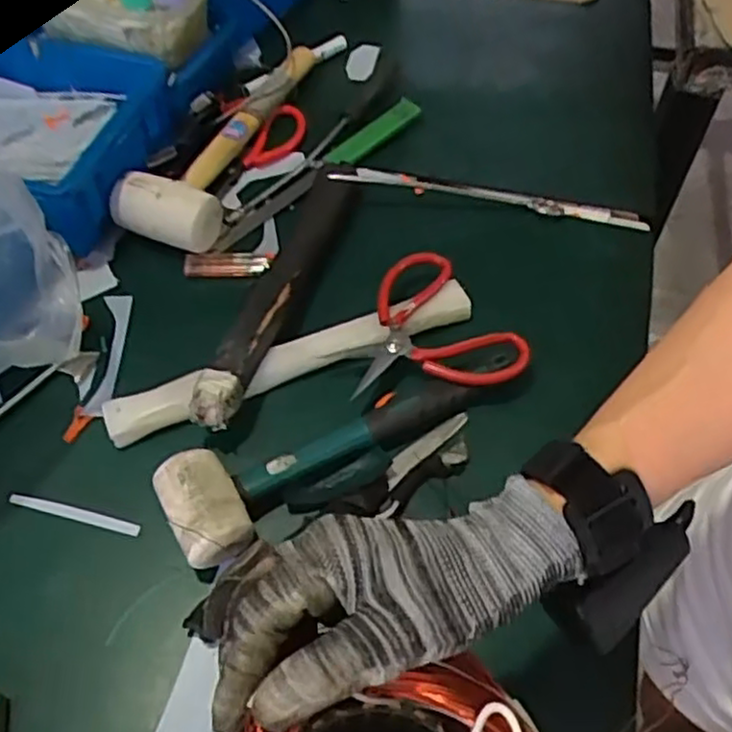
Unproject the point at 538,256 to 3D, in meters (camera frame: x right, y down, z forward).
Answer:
(0.160, -0.101, 0.672)

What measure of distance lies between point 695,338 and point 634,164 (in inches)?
23.30

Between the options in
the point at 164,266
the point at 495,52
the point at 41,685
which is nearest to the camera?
the point at 41,685

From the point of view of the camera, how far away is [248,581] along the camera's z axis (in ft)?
0.98

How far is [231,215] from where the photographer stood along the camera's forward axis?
2.127 feet

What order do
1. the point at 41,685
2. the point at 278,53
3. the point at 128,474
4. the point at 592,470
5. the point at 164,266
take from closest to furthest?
the point at 592,470, the point at 41,685, the point at 128,474, the point at 164,266, the point at 278,53

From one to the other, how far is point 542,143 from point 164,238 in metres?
0.43

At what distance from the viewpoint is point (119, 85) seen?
684 mm

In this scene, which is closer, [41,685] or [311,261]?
[41,685]

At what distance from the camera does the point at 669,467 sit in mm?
309

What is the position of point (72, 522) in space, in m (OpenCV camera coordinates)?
(-0.205, 0.109, 0.505)

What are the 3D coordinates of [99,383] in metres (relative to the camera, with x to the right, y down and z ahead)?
(-0.210, 0.014, 0.569)

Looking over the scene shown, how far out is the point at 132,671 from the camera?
0.45 m

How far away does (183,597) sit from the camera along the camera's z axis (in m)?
0.47

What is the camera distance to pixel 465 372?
542 mm

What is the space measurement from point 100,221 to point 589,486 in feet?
1.56

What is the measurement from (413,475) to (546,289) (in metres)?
0.26

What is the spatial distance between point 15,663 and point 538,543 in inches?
13.66

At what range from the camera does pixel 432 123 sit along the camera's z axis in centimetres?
73.2

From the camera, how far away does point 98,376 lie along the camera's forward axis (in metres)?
0.57

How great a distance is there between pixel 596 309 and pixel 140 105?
45.3cm

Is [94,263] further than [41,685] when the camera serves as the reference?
Yes

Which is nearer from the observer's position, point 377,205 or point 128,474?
point 128,474
